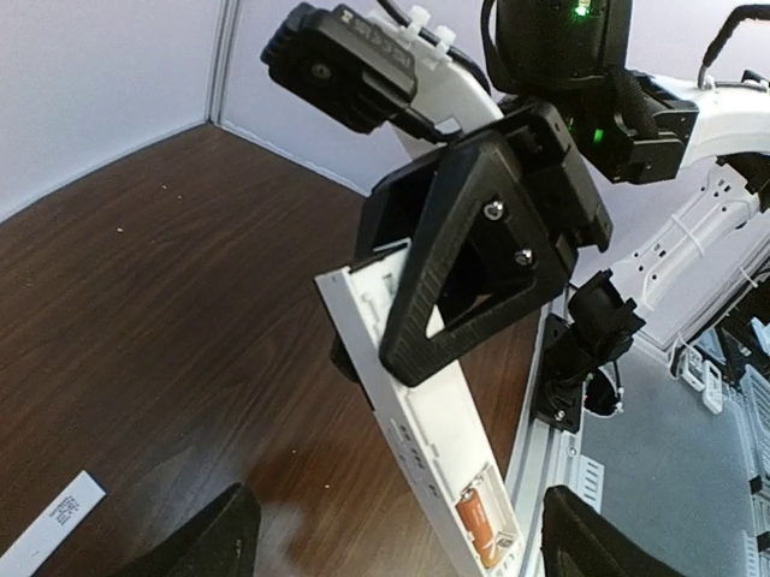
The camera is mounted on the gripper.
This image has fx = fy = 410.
Q1. How far across, left or right, is the orange battery at (475, 525) from the jaws? (in cm) Answer in a sentence.
A1. To be in line with the orange battery at (475, 525), the fingertips should slide 2.9 cm to the right.

Q2. How far across, left or right, is the bar at (424, 415) from the jaws? (in cm) Answer in a sentence.
A2. To be in line with the bar at (424, 415), the fingertips should slide 0.8 cm to the right.

Q3. Along the gripper's axis, how far is the orange battery at (475, 525) ahead of the jaws? (in cm) Answer in a sentence.
A3. To be level with the orange battery at (475, 525), the gripper must still advance 2.7 cm.

Q4. The bar at (424, 415): still ahead of the fingertips after they advance 2 cm in the direction they face?
A4. yes

